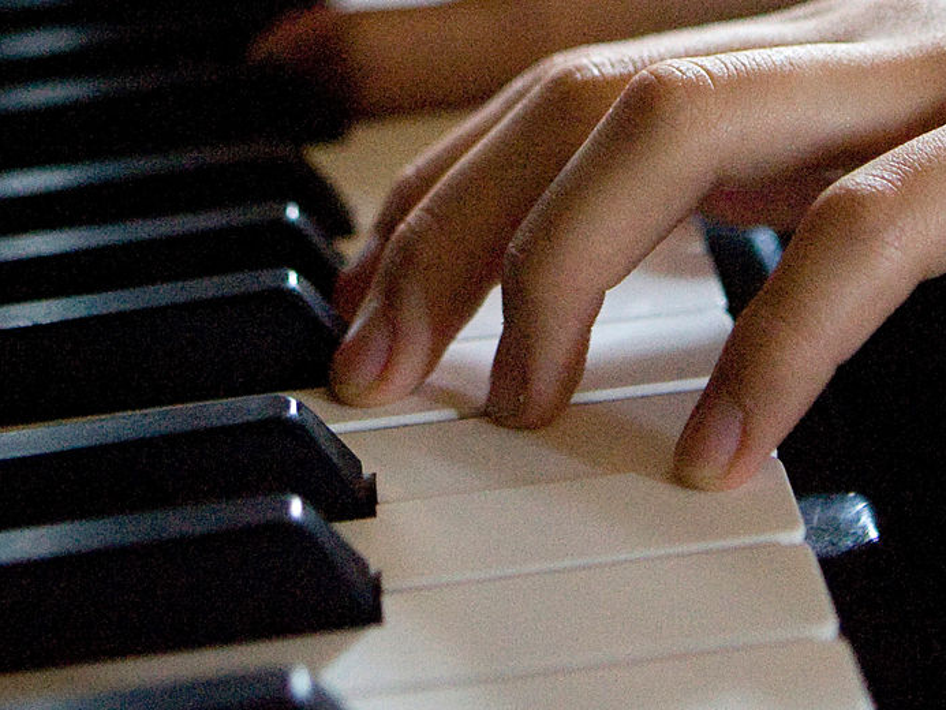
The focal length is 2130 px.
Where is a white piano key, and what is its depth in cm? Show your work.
Position in the image: (567, 524)
Edge pixels: (341, 535), (797, 509)
Span in the image = √((797 - 341)² + (535 - 509)²) = 457 px
Actual span ≈ 5.0 cm
Distance from the camera = focal length × actual span / span in the image = 2130 × 5.0 / 457 = 23.3 cm
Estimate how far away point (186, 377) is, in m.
0.259
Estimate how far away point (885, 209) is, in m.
0.242
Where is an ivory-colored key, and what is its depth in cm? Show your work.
Position in the image: (606, 373)
Edge pixels: (313, 410), (726, 336)
Span in the image = √((726 - 313)² + (410 - 336)²) = 420 px
Actual span ≈ 5.3 cm
Distance from the camera = focal length × actual span / span in the image = 2130 × 5.3 / 420 = 26.9 cm
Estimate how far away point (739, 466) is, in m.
0.236
